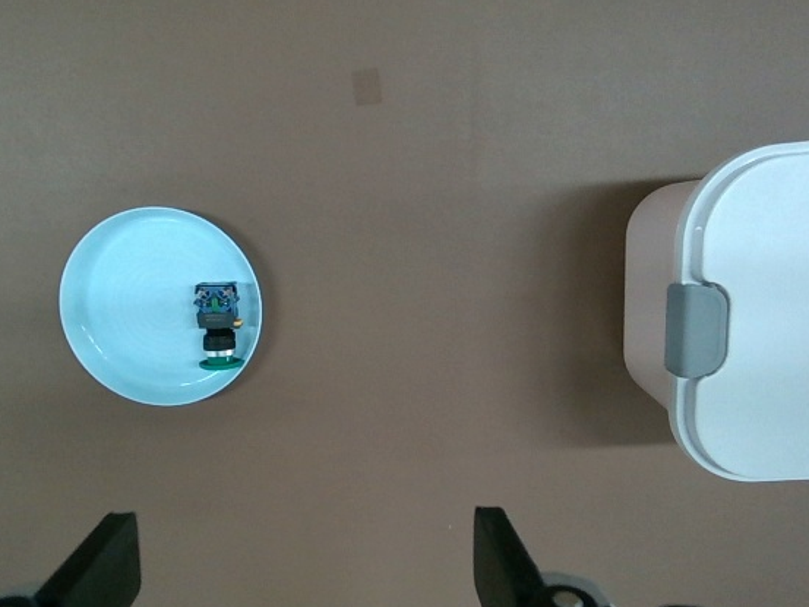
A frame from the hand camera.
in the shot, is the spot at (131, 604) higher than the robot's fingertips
no
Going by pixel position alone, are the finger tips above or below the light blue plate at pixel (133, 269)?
below
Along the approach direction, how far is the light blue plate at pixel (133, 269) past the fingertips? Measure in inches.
around 14.5 inches
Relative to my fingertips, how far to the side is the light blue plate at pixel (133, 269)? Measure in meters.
0.187 meters left
